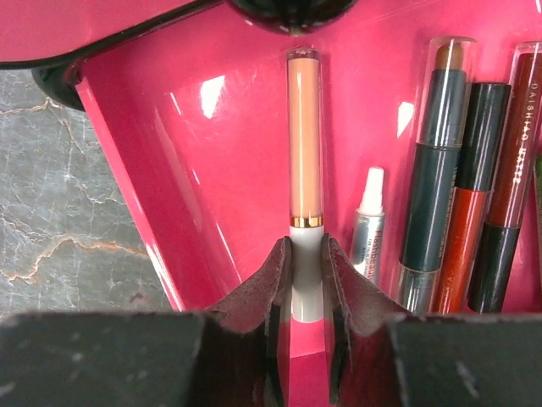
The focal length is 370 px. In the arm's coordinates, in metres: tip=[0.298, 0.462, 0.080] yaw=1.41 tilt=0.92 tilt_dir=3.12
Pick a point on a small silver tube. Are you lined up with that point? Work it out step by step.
Small silver tube: pixel (368, 222)
Spot straight below the gripper: (308, 245)
Gap right in the picture ≈ 0.025 m
Gap up in the picture ≈ 0.009 m
Picture right, in the arm's axes = (cos(yaw), sin(yaw)) = (cos(1.41), sin(1.41)) = (0.160, 0.987)
Picture up, in the arm's axes = (-sin(yaw), cos(yaw)) = (-0.987, 0.160)
Move = gap right × picture right + gap up × picture up = 0.025 × (0.160, 0.987) + 0.009 × (-0.987, 0.160) = (-0.005, 0.026) m
Goal = tip + move = (0.298, 0.462) + (-0.005, 0.026) = (0.293, 0.488) m
Length of the move = √((-0.005)² + 0.026²) = 0.026 m
Lined up (within 0.02 m)? 0.026 ≥ 0.02, so no
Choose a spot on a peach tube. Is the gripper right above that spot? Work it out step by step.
Peach tube: pixel (305, 136)
Spot straight below the gripper: (308, 245)
Gap right in the picture ≈ 0.001 m
Gap up in the picture ≈ 0.042 m
Picture right, in the arm's axes = (cos(yaw), sin(yaw)) = (cos(1.41), sin(1.41)) = (0.160, 0.987)
Picture up, in the arm's axes = (-sin(yaw), cos(yaw)) = (-0.987, 0.160)
Move = gap right × picture right + gap up × picture up = 0.001 × (0.160, 0.987) + 0.042 × (-0.987, 0.160) = (-0.041, 0.008) m
Goal = tip + move = (0.298, 0.462) + (-0.041, 0.008) = (0.257, 0.470) m
Length of the move = √((-0.041)² + 0.008²) = 0.042 m
Lined up (within 0.02 m)? 0.042 ≥ 0.02, so no
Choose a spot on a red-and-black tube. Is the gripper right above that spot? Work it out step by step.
Red-and-black tube: pixel (472, 170)
Spot straight below the gripper: (308, 245)
Gap right in the picture ≈ 0.062 m
Gap up in the picture ≈ 0.029 m
Picture right, in the arm's axes = (cos(yaw), sin(yaw)) = (cos(1.41), sin(1.41)) = (0.160, 0.987)
Picture up, in the arm's axes = (-sin(yaw), cos(yaw)) = (-0.987, 0.160)
Move = gap right × picture right + gap up × picture up = 0.062 × (0.160, 0.987) + 0.029 × (-0.987, 0.160) = (-0.019, 0.066) m
Goal = tip + move = (0.298, 0.462) + (-0.019, 0.066) = (0.279, 0.528) m
Length of the move = √((-0.019)² + 0.066²) = 0.069 m
Lined up (within 0.02 m)? 0.069 ≥ 0.02, so no
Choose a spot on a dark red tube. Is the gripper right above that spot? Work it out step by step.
Dark red tube: pixel (518, 144)
Spot straight below the gripper: (308, 245)
Gap right in the picture ≈ 0.078 m
Gap up in the picture ≈ 0.038 m
Picture right, in the arm's axes = (cos(yaw), sin(yaw)) = (cos(1.41), sin(1.41)) = (0.160, 0.987)
Picture up, in the arm's axes = (-sin(yaw), cos(yaw)) = (-0.987, 0.160)
Move = gap right × picture right + gap up × picture up = 0.078 × (0.160, 0.987) + 0.038 × (-0.987, 0.160) = (-0.025, 0.083) m
Goal = tip + move = (0.298, 0.462) + (-0.025, 0.083) = (0.273, 0.545) m
Length of the move = √((-0.025)² + 0.083²) = 0.087 m
Lined up (within 0.02 m)? 0.087 ≥ 0.02, so no
